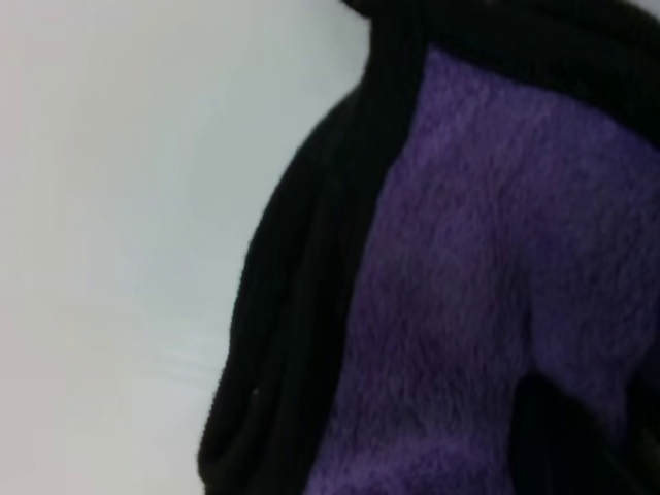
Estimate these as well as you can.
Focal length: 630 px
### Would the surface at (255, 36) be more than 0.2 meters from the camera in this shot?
No

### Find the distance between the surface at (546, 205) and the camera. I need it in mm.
~109 millimeters

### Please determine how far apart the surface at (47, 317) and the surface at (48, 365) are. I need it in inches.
~0.4 inches

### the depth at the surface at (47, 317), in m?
~0.127 meters

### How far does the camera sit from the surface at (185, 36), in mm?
~105 millimeters

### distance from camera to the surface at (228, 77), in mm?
~107 millimeters

